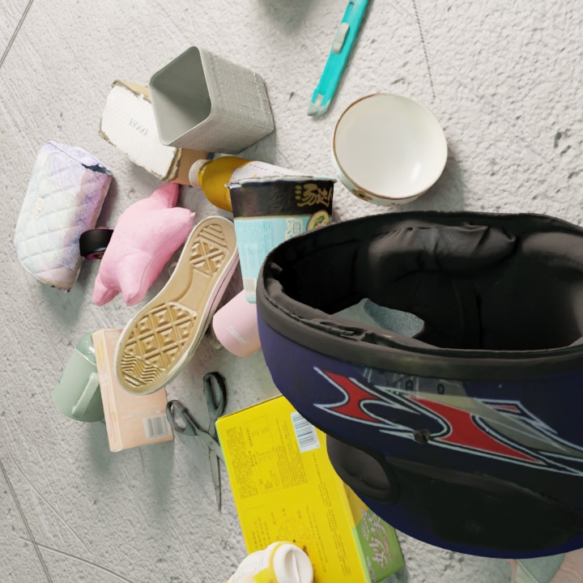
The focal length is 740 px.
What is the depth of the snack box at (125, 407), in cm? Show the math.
Edges: (117, 328), (140, 447)
Physical size parallel to the image plane ≈ 15.9 cm
Apparent size = √((140 − 117)² + (447 − 328)²) = 121 px
Distance = focal length × physical size / apparent size = 740 × 15.9 / 121 = 97.2 cm
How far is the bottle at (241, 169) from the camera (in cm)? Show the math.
Edges: (188, 178), (301, 174)
Physical size parallel to the image plane ≈ 12.9 cm
Apparent size = √((301 − 188)² + (178 − 174)²) = 113 px
Distance = focal length × physical size / apparent size = 740 × 12.9 / 113 = 84.5 cm
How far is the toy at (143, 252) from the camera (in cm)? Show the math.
Edges: (178, 185), (93, 303)
Physical size parallel to the image plane ≈ 18.5 cm
Apparent size = √((178 − 93)² + (303 − 185)²) = 145 px
Distance = focal length × physical size / apparent size = 740 × 18.5 / 145 = 94.4 cm
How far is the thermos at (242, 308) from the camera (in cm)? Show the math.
Edges: (317, 212), (237, 356)
Physical size parallel to the image plane ≈ 18.3 cm
Apparent size = √((317 − 237)² + (356 − 212)²) = 165 px
Distance = focal length × physical size / apparent size = 740 × 18.3 / 165 = 82.1 cm
